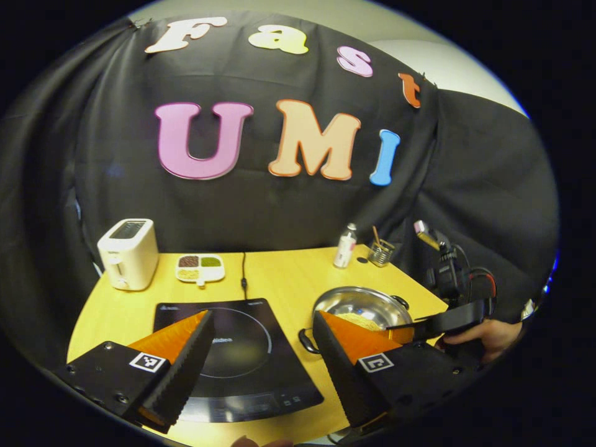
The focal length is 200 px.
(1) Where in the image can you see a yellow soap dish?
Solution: The camera can't see the yellow soap dish from here.
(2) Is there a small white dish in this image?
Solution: Yes.
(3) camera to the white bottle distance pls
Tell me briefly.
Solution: 69.9 centimetres.
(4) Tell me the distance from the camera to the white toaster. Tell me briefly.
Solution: It's 34.4 centimetres away.
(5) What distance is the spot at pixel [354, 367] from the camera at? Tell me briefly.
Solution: That's 7.0 centimetres.
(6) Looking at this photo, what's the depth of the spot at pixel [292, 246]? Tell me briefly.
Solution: About 82.4 centimetres.
